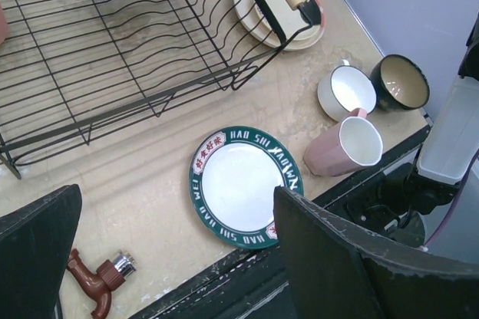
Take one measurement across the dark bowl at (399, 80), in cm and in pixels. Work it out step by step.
Real size ≈ 12.3 cm
Edge pixels: (392, 54), (407, 111)
Size in the image = √((407 − 392)² + (111 − 54)²) = 59 px
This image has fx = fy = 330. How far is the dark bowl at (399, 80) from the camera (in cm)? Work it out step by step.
Depth = focal length × real size / size in the image = 330 × 12.3 / 59 = 68.8 cm
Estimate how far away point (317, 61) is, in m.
0.703
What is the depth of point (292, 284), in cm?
12.0
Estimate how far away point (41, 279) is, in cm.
10.8
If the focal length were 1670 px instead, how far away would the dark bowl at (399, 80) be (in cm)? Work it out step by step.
Depth = focal length × real size / size in the image = 1670 × 12.3 / 59 = 348.2 cm
